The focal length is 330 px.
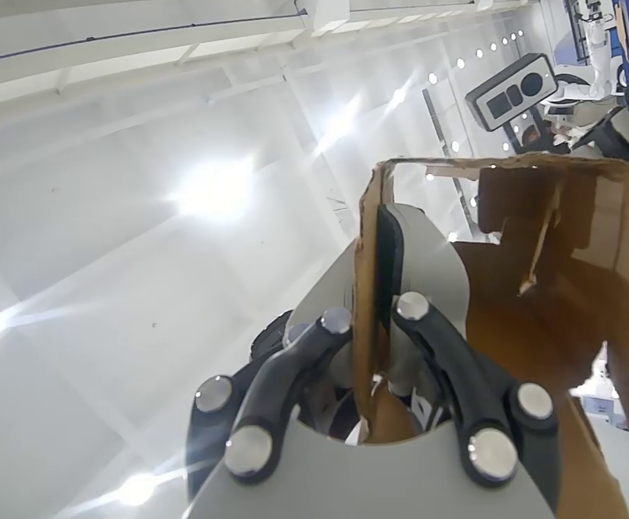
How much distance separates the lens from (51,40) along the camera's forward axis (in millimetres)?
2714

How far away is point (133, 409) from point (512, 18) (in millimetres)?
8504

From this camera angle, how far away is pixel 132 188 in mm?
3295

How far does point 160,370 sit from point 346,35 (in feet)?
15.58

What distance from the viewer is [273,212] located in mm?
3983

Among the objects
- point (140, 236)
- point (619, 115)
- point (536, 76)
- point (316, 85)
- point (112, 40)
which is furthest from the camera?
point (316, 85)

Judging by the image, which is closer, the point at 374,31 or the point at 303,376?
the point at 303,376

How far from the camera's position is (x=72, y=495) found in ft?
10.39

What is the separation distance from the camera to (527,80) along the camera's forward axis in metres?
0.23

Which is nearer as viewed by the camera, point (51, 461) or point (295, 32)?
point (51, 461)

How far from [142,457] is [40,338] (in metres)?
1.43

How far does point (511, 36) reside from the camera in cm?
555.7

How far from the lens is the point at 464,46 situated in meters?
5.49

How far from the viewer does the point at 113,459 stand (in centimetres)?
331.2

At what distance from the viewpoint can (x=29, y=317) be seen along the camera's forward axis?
298.5cm

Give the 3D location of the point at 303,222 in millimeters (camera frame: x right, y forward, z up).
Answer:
(-95, 4160, 478)

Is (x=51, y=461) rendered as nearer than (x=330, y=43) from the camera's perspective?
Yes

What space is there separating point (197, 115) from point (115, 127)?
0.79 metres

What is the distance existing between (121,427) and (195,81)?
136.42 inches

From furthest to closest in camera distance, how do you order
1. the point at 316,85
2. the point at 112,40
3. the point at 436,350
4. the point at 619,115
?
1. the point at 316,85
2. the point at 112,40
3. the point at 619,115
4. the point at 436,350

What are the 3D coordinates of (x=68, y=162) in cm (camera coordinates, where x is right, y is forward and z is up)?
(-215.1, 303.0, 85.8)

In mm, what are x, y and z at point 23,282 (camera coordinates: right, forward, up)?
(-2393, 2947, -185)

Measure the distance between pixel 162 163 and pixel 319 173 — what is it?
1.82m
